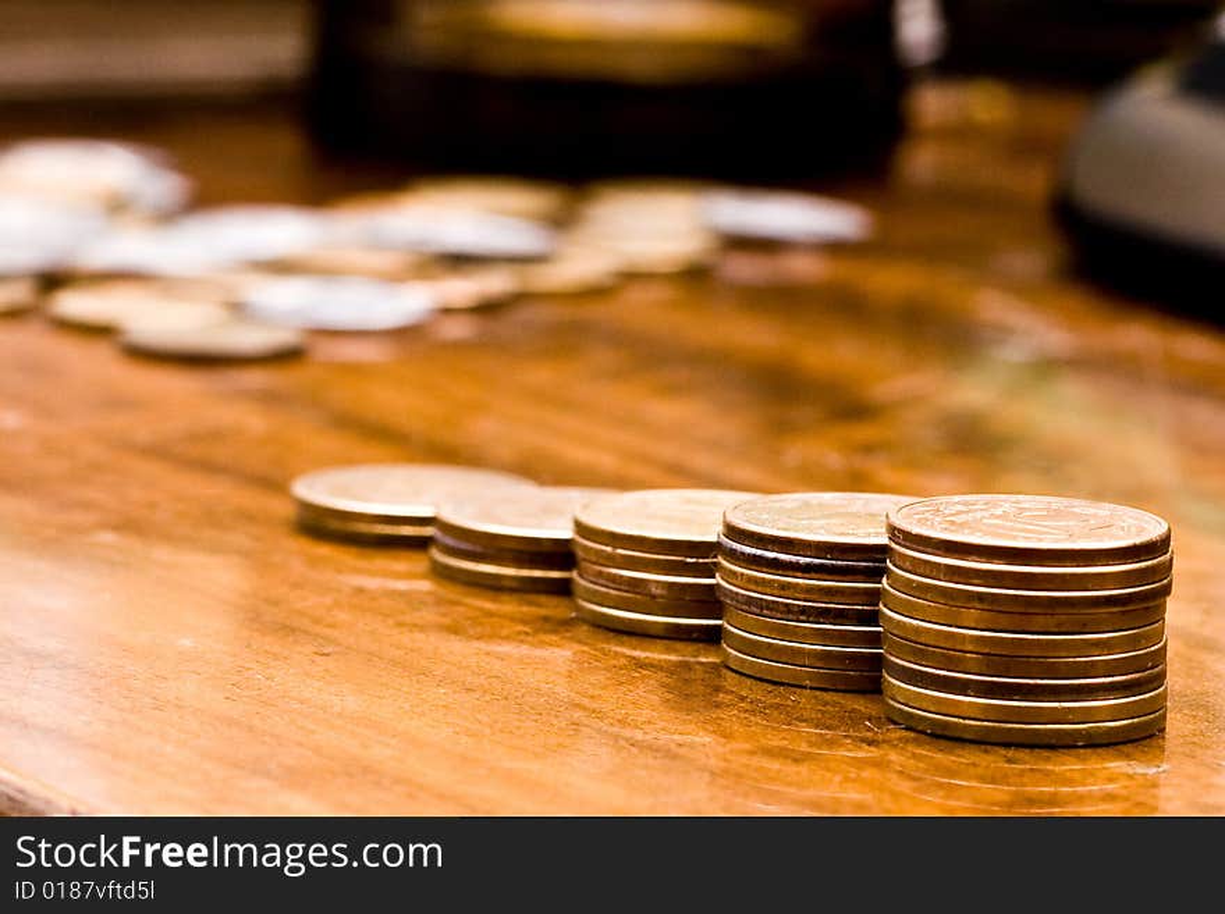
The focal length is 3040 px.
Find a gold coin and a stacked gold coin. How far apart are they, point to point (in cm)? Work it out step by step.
Gold coin: pixel (1030, 529), depth ≈ 21.9 cm
Stacked gold coin: pixel (1026, 618), depth ≈ 21.3 cm
Gap across the image ≈ 0.6 cm
Depth gap = 21.9 − 21.3 = 0.6 cm
Straight-line distance = √(gap across the image² + depth gap²) = √(0.6² + 0.6²) = 0.8 cm
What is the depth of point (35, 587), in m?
0.25
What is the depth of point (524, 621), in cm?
24.7
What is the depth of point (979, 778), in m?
0.21
